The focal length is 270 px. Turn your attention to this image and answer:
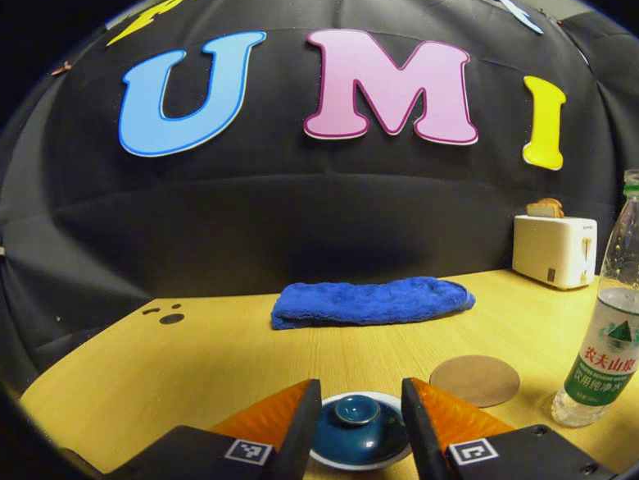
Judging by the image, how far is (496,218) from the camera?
20.18 inches

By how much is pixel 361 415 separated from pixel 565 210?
0.77 m

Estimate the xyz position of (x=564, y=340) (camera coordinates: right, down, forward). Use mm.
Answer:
(316, 145, 209)

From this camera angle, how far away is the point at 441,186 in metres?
0.49

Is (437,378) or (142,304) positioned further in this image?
(142,304)

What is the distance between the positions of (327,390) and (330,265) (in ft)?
1.08

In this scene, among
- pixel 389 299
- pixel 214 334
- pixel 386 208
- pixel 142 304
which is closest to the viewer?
pixel 214 334

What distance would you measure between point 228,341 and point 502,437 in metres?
0.39

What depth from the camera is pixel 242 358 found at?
1.035ft

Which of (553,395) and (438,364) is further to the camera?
(438,364)

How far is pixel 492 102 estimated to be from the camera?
1.379 feet

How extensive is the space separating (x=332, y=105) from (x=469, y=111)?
28.9 centimetres

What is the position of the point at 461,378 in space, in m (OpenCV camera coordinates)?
(0.140, 0.158, 0.205)

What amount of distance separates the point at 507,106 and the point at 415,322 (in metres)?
0.58

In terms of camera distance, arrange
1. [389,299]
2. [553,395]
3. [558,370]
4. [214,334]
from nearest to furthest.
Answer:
[553,395] < [558,370] < [214,334] < [389,299]

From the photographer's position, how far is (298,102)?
0.43 metres

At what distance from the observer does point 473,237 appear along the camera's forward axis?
53.0 cm

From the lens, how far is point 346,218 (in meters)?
0.51

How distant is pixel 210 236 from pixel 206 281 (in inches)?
4.93

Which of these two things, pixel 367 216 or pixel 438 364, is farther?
pixel 367 216

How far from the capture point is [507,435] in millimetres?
46

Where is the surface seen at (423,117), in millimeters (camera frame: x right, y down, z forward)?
(191, -278, 441)

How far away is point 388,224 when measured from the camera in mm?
512
